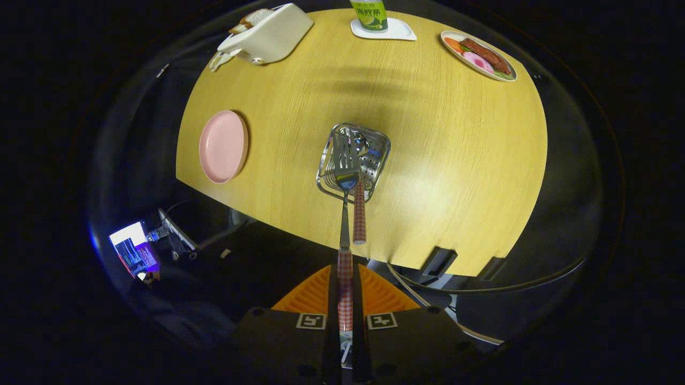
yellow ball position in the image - No yellow ball in view.
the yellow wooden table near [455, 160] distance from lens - 24.6 cm.
